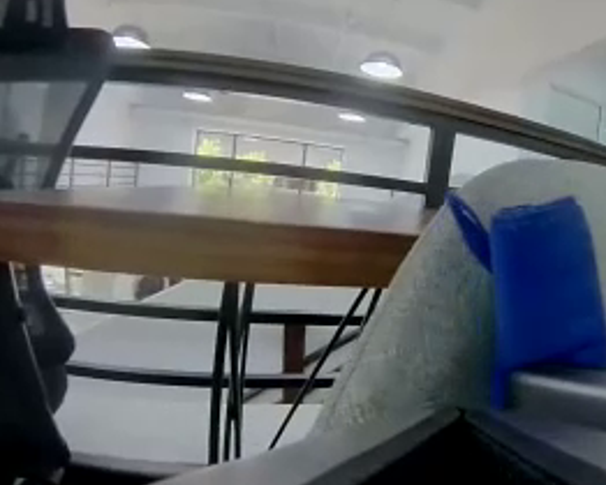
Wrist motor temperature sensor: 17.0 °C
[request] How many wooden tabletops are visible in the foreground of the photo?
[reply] There is one wooden tabletop visible in the foreground.
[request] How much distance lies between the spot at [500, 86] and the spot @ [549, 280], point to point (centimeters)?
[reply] 392.7 cm
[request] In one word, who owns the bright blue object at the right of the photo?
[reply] Unknown
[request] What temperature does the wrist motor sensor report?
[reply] The wrist motor sensor reports a temperature of 17.0 °C.
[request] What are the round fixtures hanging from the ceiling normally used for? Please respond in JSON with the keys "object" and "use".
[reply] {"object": "ceiling lamp", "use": "illuminating a room"}
